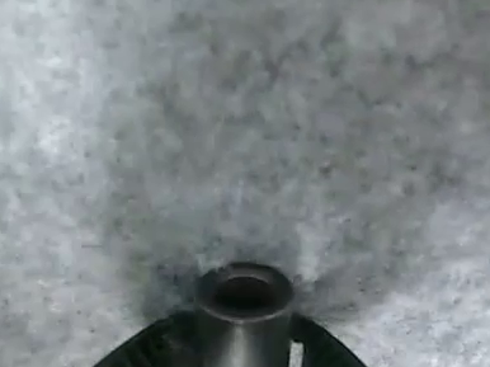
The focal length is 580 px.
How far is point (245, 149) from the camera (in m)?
0.111
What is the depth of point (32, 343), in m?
0.138
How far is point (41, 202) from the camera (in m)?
0.117
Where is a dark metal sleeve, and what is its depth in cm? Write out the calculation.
Pixel: (244, 297)
Endpoints: (200, 353), (287, 359)
Apparent size = √((287 - 200)² + (359 - 353)²) = 87 px
Physical size ≈ 1.8 cm
Depth = focal length × physical size / apparent size = 580 × 1.8 / 87 = 12.0 cm
